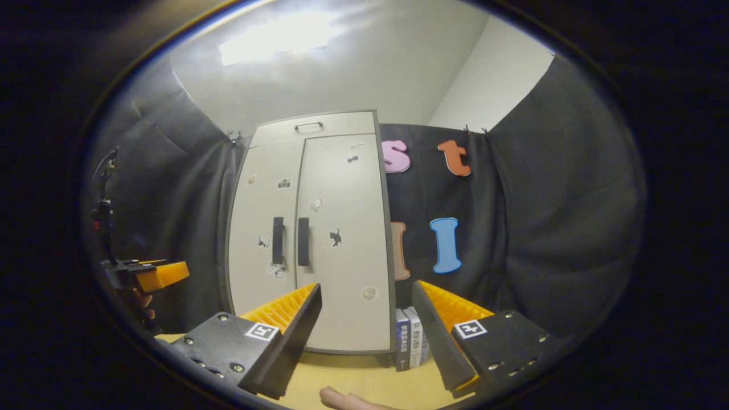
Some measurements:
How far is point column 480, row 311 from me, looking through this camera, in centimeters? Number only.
8
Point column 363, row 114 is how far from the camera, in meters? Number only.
0.65
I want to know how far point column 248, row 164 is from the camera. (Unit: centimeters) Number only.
56
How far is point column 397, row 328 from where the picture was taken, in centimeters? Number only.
40
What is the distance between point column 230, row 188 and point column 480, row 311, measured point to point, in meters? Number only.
1.18
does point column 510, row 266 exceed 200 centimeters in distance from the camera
No.
